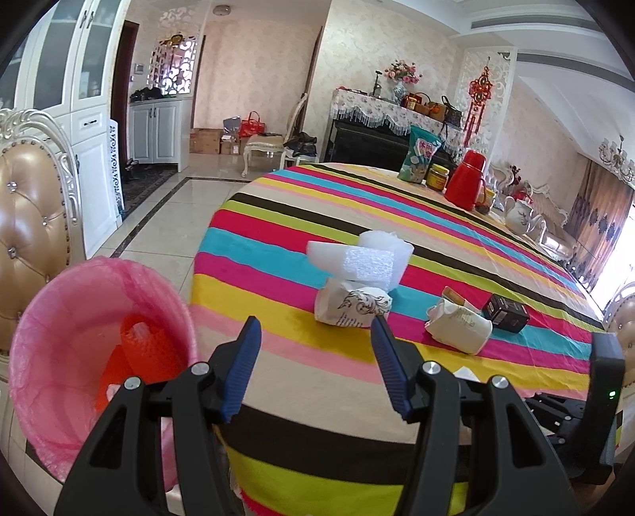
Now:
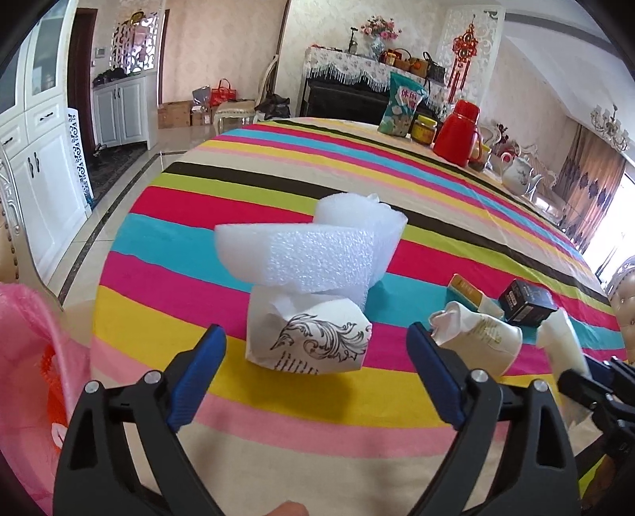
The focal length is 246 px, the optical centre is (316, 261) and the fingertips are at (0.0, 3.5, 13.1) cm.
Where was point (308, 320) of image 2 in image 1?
[359, 293]
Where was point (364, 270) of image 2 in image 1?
[387, 273]
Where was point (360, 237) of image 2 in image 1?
[386, 254]
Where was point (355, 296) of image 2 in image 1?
[382, 287]
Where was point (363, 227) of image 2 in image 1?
[388, 250]
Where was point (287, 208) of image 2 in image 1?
[333, 239]
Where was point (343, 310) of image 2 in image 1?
[377, 291]
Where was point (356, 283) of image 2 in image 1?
[382, 280]
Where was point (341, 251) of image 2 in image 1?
[376, 261]
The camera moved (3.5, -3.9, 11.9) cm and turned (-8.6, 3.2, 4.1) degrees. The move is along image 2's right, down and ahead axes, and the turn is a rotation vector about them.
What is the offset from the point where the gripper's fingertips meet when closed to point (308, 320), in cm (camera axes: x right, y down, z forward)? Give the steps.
Same point in image 1: (359, 293)
Lens distortion: small
With the camera's turn undone = (359, 293) rotated by (8.6, -3.2, -4.1) degrees = (346, 253)
Shift in y = 253 - 320 = -67 px
Pixels from centre = 253 - 261 = -8 px
Depth = (focal length * move down - pixels from centre * move ahead) / shift = (246 * (-3.9) - (-8) * 11.9) / (-67) = (-959.4 - (-95.2)) / (-67) = -864.2 / (-67) = 12.9 cm
Right of the camera = (x - centre x) * depth / focal length = (308 - 316) * 12.9 / 246 = -0.4 cm
Down from the camera = (y - centre y) * depth / focal length = (320 - 261) * 12.9 / 246 = 3.1 cm
From the fingertips = (right, down, depth) - fingertips = (-0.4, 3.1, 12.9) - (0.0, 3.5, 13.1) = (-0.4, -0.4, -0.2) cm
Between the fingers? yes
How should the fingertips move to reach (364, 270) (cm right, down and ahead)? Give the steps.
Same point in image 1: (387, 273)
Lens distortion: small
With the camera's turn undone = (387, 273) rotated by (8.6, -3.2, -4.1) degrees = (372, 232)
Shift in y = 232 - 270 = -38 px
Pixels from centre = 232 - 261 = -29 px
Depth = (focal length * move down - pixels from centre * move ahead) / shift = (246 * (-3.9) - (-29) * 11.9) / (-38) = (-959.4 - (-345.1)) / (-38) = -614.3 / (-38) = 16.2 cm
Right of the camera = (x - centre x) * depth / focal length = (364 - 316) * 16.2 / 246 = 3.2 cm
Down from the camera = (y - centre y) * depth / focal length = (270 - 261) * 16.2 / 246 = 0.6 cm
From the fingertips = (right, down, depth) - fingertips = (3.2, 0.6, 16.2) - (0.0, 3.5, 13.1) = (3.2, -2.9, 3.1) cm
Between the fingers? no
